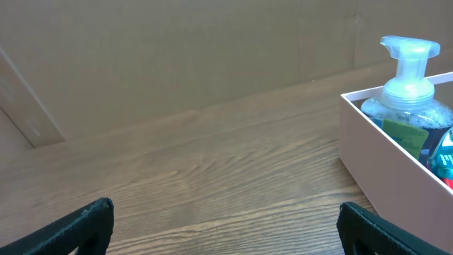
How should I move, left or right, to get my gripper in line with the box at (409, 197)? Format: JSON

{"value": "right"}

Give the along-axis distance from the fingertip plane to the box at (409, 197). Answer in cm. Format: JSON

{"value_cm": 7.0}

